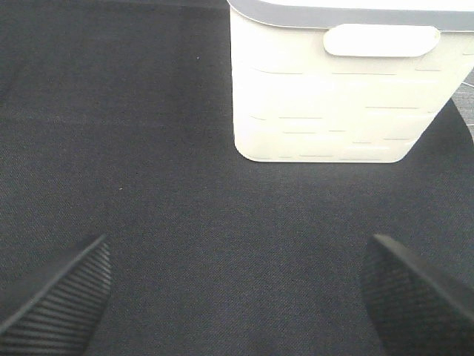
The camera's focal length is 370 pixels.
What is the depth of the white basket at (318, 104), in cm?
33.3
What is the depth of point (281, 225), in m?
0.397
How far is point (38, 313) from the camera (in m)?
0.076
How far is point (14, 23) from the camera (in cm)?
59.4
